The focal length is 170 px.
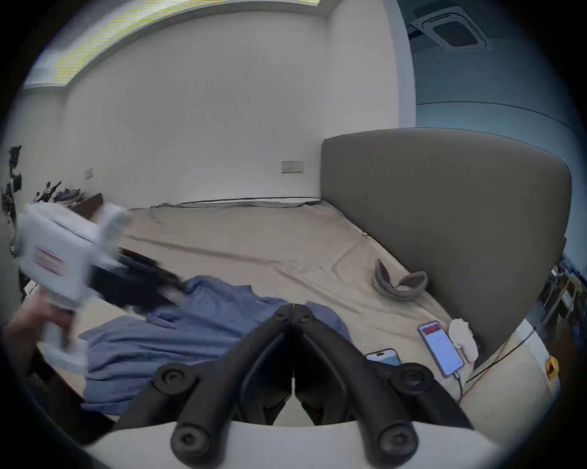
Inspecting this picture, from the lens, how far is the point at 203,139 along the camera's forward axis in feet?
3.683

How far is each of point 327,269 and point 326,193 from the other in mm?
887

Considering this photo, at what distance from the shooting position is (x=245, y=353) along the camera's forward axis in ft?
0.200

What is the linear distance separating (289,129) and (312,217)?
0.777 m

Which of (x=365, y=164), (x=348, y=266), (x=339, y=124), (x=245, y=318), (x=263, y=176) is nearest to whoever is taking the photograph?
(x=245, y=318)

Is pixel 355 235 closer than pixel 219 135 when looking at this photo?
Yes

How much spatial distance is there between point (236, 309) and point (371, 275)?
42.4cm

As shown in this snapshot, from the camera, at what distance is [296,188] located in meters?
1.460

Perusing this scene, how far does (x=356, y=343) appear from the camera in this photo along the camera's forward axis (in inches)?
12.48

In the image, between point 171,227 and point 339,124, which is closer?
point 171,227

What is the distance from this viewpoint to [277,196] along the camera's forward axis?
4.785 ft

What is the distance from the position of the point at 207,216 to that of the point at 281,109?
38.63 inches

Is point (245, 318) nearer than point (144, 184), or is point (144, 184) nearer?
point (245, 318)

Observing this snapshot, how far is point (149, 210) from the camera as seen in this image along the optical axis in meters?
1.136

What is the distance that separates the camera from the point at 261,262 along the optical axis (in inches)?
23.18

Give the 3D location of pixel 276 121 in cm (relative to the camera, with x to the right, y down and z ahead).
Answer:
(-13.0, -89.1, 117.1)

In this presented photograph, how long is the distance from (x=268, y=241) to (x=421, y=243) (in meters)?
0.585

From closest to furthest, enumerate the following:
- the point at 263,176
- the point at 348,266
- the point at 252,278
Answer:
the point at 252,278 < the point at 348,266 < the point at 263,176

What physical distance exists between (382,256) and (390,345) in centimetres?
40.0

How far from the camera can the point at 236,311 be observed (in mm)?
382

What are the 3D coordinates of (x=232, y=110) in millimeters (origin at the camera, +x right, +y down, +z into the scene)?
(-467, -955, 1067)

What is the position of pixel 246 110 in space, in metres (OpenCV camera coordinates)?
(-0.363, -0.960, 1.087)

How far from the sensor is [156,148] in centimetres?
104.3
